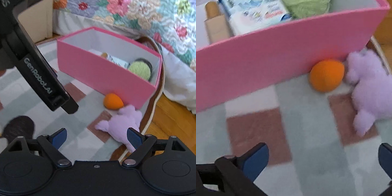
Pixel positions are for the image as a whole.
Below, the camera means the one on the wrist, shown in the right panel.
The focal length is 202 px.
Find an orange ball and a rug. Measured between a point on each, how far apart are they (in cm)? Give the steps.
Orange ball: pixel (327, 75), depth ≈ 24.3 cm
Rug: pixel (293, 105), depth ≈ 25.1 cm
Gap in the image plane ≈ 5.6 cm
Depth gap = 25.1 - 24.3 = 0.8 cm
Straight-line distance = √(gap in the image plane² + depth gap²) = √(5.6² + 0.8²) = 5.7 cm
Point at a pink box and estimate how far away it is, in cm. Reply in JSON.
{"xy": [255, 70], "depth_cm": 20.3}
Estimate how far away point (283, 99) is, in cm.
25.1
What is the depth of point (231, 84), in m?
0.204
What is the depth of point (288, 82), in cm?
26.2
